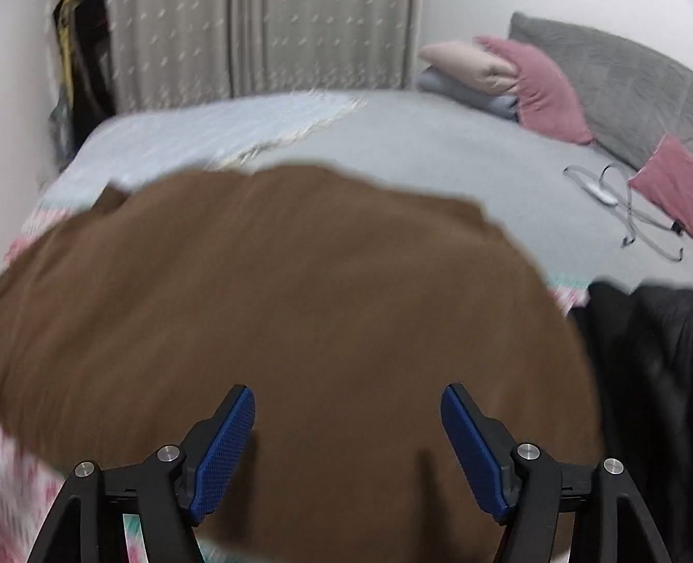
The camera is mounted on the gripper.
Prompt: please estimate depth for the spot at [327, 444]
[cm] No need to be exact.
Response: around 15 centimeters

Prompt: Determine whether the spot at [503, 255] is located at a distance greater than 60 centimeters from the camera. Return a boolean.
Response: false

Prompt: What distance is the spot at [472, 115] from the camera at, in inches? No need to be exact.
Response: around 41 inches

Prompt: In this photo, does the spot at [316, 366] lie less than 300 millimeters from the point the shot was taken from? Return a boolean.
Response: true

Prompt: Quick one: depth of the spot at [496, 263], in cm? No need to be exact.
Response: around 24 centimeters

